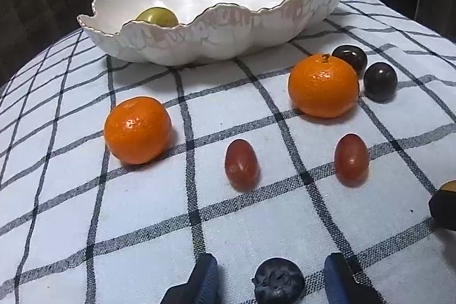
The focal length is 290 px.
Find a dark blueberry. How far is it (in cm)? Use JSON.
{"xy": [280, 284], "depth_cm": 11.1}
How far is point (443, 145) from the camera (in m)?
0.164
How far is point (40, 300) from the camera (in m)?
0.117
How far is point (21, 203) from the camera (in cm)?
16.0
